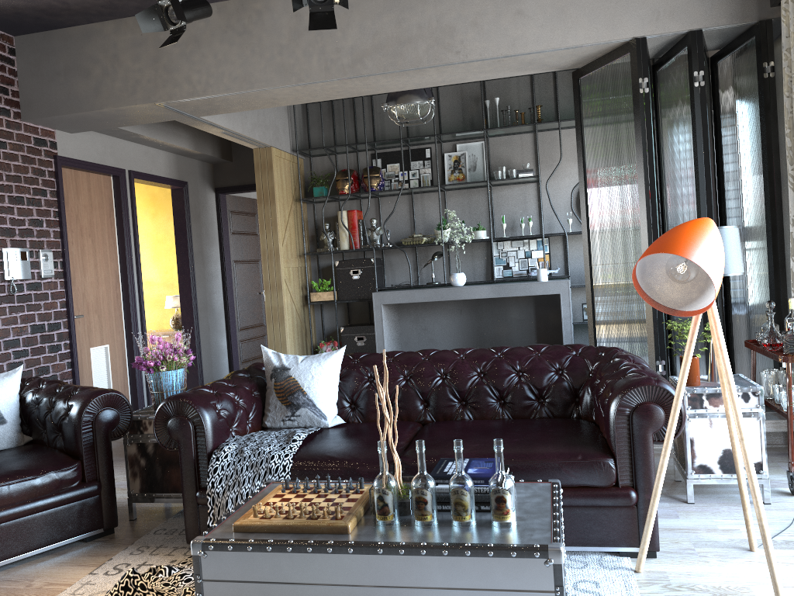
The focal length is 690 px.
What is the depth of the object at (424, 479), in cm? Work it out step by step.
Edges: (420, 439), (424, 525)
Physical size ≈ 29.4 cm
Size in the image = √((424 − 420)² + (525 − 439)²) = 86 px
Distance from the camera = focal length × physical size ÷ size in the image = 690 × 29.4 ÷ 86 = 235.9 cm
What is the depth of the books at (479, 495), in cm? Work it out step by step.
Edges: (436, 493), (489, 494)
Physical size ≈ 20.0 cm
Size in the image = √((489 − 436)² + (494 − 493)²) = 53 px
Distance from the camera = focal length × physical size ÷ size in the image = 690 × 20.0 ÷ 53 = 260.4 cm
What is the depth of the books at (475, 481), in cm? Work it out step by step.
Edges: (443, 470), (513, 476)
Physical size ≈ 26.4 cm
Size in the image = √((513 − 443)² + (476 − 470)²) = 70 px
Distance from the camera = focal length × physical size ÷ size in the image = 690 × 26.4 ÷ 70 = 260.2 cm
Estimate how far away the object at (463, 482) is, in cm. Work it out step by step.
Edges: (459, 439), (463, 525)
Physical size ≈ 29.4 cm
Size in the image = √((463 − 459)² + (525 − 439)²) = 86 px
Distance from the camera = focal length × physical size ÷ size in the image = 690 × 29.4 ÷ 86 = 235.9 cm
